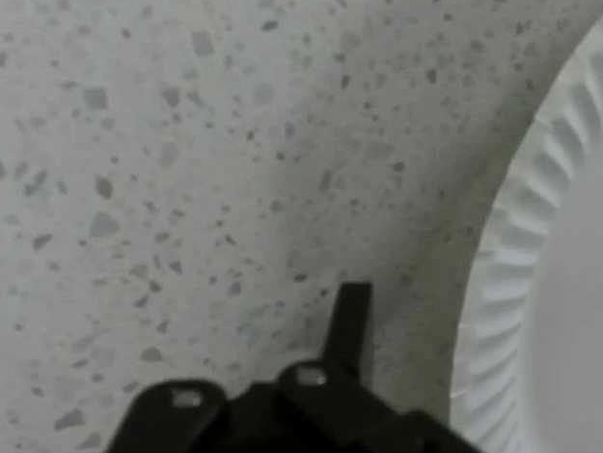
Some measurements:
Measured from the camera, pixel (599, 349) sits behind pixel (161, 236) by 69 mm.
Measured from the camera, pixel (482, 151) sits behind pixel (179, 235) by 26 mm.
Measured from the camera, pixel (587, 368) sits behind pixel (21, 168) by 82 mm.
